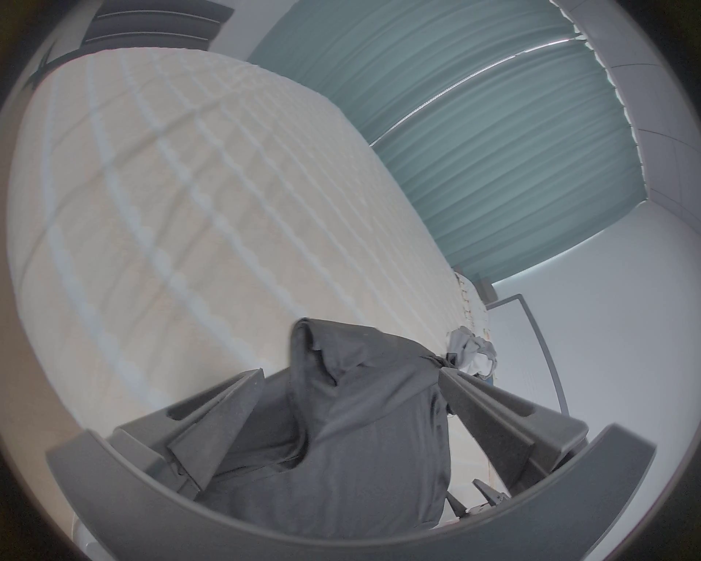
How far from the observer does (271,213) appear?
0.238m

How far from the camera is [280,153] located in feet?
0.992

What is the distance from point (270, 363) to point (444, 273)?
108.6 centimetres

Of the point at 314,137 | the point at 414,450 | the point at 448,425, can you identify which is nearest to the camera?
the point at 414,450

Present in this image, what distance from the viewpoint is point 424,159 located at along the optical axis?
1277mm

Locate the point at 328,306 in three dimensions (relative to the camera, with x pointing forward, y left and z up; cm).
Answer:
(25.2, 2.9, -3.5)

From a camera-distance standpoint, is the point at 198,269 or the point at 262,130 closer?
the point at 198,269

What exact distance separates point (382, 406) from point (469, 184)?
1658 mm

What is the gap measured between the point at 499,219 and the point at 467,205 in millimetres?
311

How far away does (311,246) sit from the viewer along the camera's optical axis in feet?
0.896

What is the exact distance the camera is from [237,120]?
0.801ft

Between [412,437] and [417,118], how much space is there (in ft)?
5.781

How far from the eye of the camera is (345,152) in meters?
0.598

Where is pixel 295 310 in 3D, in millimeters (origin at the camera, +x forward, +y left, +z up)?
(211, 62, -35)

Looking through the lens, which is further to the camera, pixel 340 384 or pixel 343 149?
pixel 343 149

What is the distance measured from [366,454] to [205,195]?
14.28 inches

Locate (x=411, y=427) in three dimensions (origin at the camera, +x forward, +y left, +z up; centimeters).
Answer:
(27.2, -10.8, -25.7)

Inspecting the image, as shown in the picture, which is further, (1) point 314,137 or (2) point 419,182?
(2) point 419,182

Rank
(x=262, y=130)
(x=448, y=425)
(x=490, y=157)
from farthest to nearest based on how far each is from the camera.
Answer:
(x=490, y=157)
(x=448, y=425)
(x=262, y=130)

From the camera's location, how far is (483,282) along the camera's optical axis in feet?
5.255

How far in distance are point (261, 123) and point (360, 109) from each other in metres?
1.390

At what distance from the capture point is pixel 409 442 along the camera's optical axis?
250 mm

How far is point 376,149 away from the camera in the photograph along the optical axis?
1.343 metres
